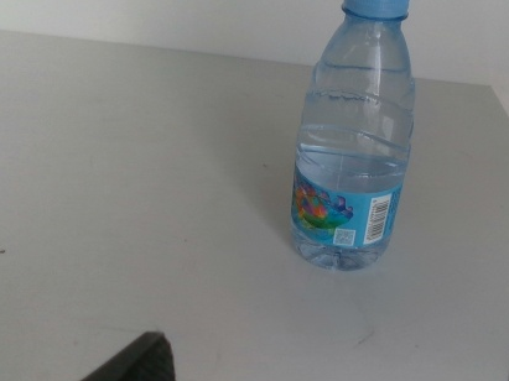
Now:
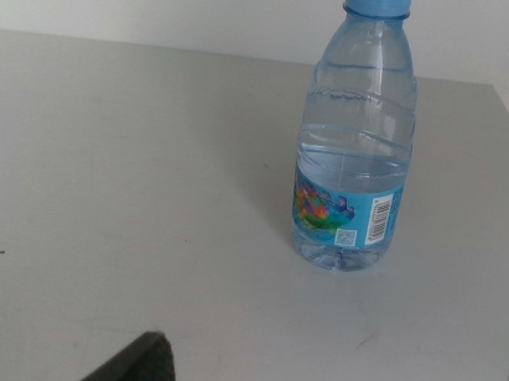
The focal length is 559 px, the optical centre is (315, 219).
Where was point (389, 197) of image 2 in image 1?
[387, 197]
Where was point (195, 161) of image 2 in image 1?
[194, 161]
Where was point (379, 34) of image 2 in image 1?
[377, 34]
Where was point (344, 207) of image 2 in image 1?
[343, 206]
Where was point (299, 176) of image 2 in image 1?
[298, 176]
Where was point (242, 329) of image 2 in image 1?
[241, 328]
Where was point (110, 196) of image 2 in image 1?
[110, 196]
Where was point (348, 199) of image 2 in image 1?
[347, 199]
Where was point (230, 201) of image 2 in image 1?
[230, 201]
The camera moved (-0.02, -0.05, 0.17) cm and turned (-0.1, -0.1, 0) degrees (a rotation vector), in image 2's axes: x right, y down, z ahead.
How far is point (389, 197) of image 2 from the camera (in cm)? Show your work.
In image 1: (387, 197)
Lens distortion: small
Without the rotation = (387, 197) rotated by (0.1, 0.1, 0) degrees = (388, 196)
Shift in x = 388 − 389 = -1 px, too small to triangulate
Depth ≈ 31.4 cm
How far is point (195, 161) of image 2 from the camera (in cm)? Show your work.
In image 1: (194, 161)
Lens distortion: small
Without the rotation = (194, 161) rotated by (0.1, 0.1, 0) degrees = (195, 160)
Shift in y = 160 − 161 = -1 px, too small to triangulate
Depth ≈ 43.1 cm
